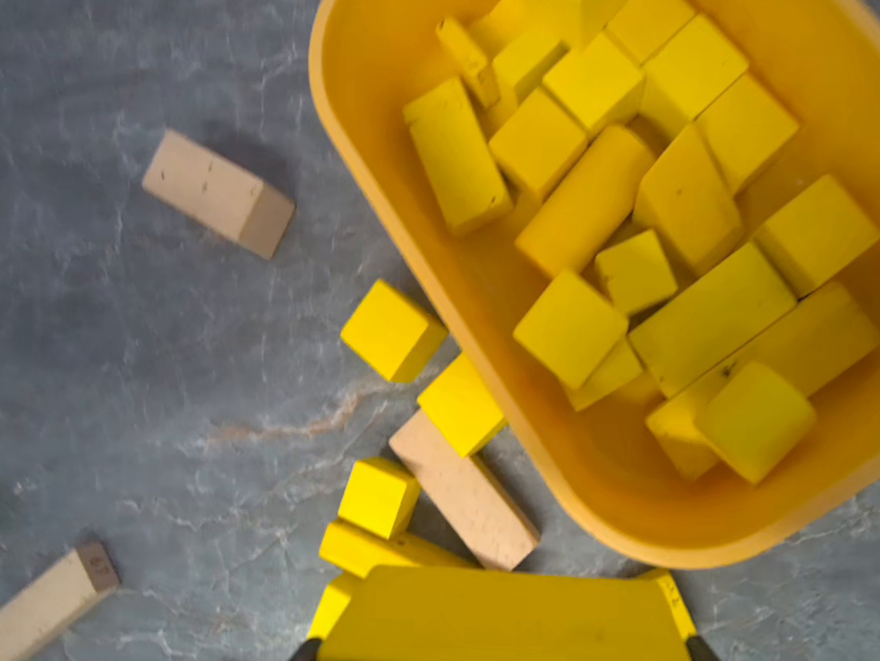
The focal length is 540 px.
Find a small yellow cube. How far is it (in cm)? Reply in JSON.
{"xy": [455, 400], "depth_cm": 22.3}
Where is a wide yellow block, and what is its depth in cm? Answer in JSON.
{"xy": [572, 328], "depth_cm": 18.2}
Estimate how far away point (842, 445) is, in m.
0.180
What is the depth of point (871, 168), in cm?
19.8
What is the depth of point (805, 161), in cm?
22.1
